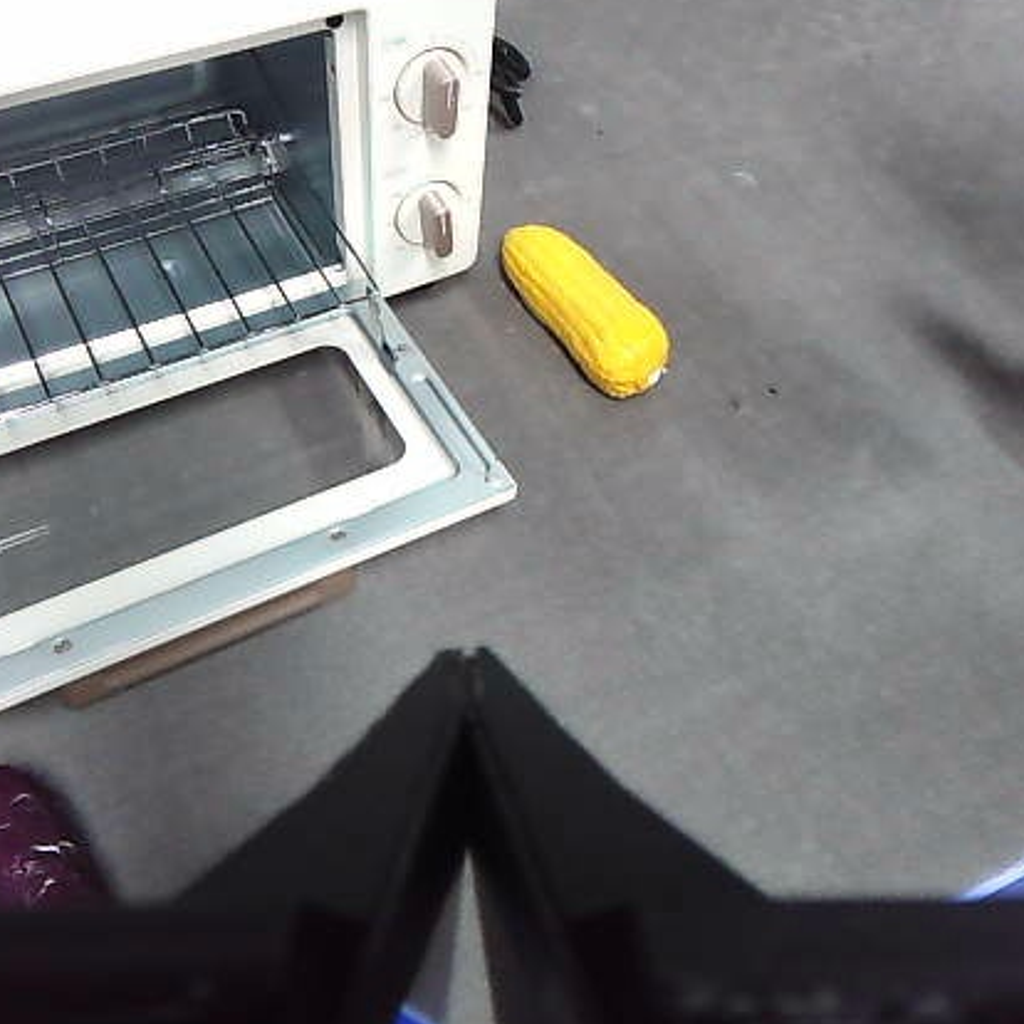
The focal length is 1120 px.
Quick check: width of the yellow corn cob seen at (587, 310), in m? approx. 0.045 meters
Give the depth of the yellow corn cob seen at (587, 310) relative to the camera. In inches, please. approx. 23.4 inches
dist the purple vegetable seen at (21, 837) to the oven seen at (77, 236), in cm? approx. 33.4 centimeters
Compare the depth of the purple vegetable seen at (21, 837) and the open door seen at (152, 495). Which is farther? the open door
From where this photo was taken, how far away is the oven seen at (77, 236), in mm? approx. 618 millimeters
